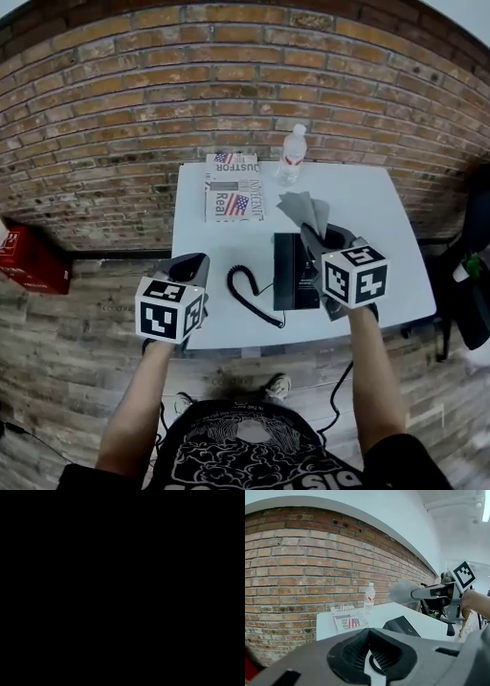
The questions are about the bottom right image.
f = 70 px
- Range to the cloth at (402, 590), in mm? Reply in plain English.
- The distance from the camera to the cloth at (402, 590) is 237mm.
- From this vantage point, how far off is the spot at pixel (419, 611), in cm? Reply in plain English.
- From the viewpoint of this photo, the spot at pixel (419, 611) is 160.8cm away.
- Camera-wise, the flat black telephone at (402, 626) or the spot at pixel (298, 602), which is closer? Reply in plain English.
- Looking at the flat black telephone at (402, 626) and the spot at pixel (298, 602), what sits nearer the lens is the flat black telephone at (402, 626).
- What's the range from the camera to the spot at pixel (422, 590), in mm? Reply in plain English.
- The spot at pixel (422, 590) has a depth from the camera of 191mm.
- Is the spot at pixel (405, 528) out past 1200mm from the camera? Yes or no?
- No
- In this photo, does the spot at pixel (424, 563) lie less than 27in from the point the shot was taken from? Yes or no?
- No
